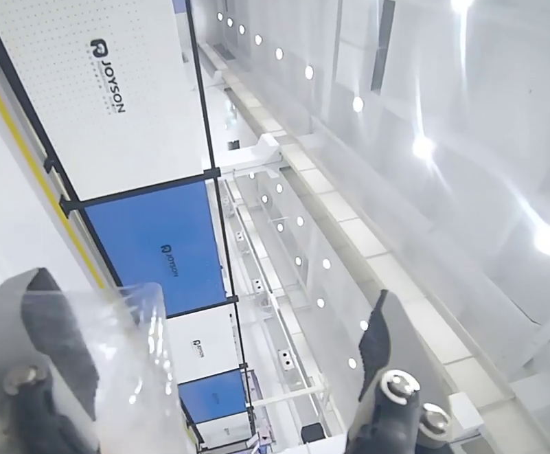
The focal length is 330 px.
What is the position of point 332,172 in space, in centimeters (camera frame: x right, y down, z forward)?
(184.3, -175.0, 1160.4)

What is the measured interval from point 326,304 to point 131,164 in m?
9.641

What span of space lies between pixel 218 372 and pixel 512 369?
6502 millimetres

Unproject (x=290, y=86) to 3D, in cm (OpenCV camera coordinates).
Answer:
(47.8, -500.4, 1279.7)

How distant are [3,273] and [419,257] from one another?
30.023 ft

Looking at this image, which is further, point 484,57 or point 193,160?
point 484,57

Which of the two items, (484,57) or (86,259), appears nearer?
(86,259)

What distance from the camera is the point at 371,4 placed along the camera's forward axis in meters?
9.283

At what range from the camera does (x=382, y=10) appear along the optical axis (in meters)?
9.051

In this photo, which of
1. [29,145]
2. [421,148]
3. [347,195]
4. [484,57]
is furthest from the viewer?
[347,195]

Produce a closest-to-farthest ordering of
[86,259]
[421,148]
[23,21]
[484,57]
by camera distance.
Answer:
[23,21], [86,259], [484,57], [421,148]

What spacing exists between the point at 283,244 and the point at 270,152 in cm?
318.1

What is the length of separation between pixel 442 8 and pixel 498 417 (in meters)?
8.326

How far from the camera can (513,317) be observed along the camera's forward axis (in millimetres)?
7040

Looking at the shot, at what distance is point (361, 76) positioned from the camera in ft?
32.765

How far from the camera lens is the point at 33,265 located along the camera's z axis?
1.570 metres

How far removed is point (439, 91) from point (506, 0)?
77.25 inches

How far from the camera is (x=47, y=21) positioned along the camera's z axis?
165.4cm

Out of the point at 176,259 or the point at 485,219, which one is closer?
the point at 176,259

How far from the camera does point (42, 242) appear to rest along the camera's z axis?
1.731 m

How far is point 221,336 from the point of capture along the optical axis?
11.835 ft

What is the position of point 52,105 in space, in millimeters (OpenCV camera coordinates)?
(-1327, -747, 1869)

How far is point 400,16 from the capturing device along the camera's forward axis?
8.760 meters
